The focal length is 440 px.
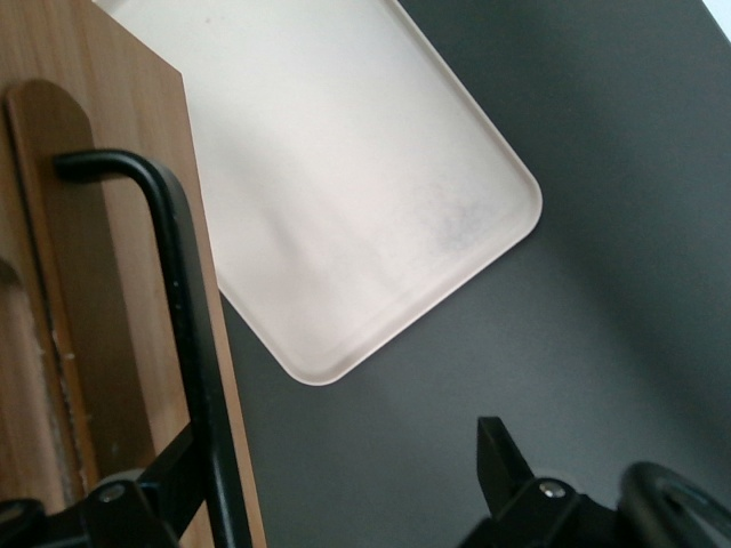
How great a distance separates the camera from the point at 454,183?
0.373m

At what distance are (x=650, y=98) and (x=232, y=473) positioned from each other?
0.408 meters

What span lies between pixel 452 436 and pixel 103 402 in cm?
32.6

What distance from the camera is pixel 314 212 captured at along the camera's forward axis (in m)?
0.382

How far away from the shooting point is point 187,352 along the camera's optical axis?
12.3 cm

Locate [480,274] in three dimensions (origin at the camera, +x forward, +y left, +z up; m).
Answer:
(0.381, -0.094, 0.000)

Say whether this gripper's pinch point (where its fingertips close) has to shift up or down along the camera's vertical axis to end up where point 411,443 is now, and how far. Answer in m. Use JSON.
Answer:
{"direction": "down", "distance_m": 0.102}

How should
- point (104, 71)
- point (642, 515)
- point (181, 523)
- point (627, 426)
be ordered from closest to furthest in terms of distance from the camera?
point (642, 515) < point (181, 523) < point (104, 71) < point (627, 426)

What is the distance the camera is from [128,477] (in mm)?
110

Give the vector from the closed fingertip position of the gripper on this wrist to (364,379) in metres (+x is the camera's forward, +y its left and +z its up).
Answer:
(0.242, -0.004, -0.042)

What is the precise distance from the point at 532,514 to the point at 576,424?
1.143ft

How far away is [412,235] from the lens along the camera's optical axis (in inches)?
14.95

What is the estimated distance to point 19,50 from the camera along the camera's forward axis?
4.95 inches

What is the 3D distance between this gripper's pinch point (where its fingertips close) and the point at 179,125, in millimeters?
169

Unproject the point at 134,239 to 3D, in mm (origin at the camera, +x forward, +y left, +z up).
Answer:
(164, 89, 13)

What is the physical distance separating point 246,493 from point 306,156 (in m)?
0.273

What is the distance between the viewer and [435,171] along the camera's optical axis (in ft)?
1.224

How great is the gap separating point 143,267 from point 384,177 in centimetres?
24.4

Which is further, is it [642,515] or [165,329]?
[165,329]

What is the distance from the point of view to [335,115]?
0.373 metres

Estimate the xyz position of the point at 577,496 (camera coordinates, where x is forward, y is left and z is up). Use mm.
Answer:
(93, -44, -47)

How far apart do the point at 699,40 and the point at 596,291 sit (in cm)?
21.6

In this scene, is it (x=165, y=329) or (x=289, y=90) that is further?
(x=289, y=90)

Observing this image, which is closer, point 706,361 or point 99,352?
point 99,352

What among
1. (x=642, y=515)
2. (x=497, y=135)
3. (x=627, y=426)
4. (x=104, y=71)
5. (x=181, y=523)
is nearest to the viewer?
(x=642, y=515)

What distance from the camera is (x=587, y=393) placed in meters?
0.387

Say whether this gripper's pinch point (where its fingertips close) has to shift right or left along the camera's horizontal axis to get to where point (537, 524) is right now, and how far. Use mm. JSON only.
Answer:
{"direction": "right", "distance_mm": 42}
